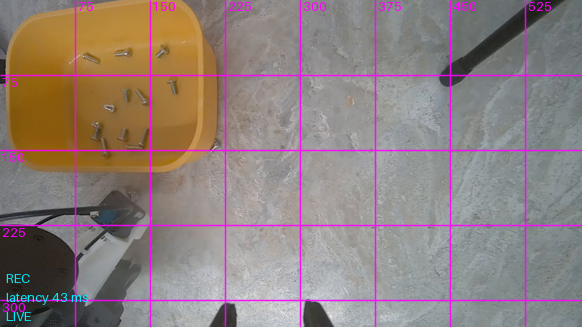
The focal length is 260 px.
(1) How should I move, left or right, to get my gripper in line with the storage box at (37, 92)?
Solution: Left
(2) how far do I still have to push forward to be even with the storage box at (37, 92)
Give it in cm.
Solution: 27 centimetres
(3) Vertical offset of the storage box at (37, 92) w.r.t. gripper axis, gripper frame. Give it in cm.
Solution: 2 centimetres up
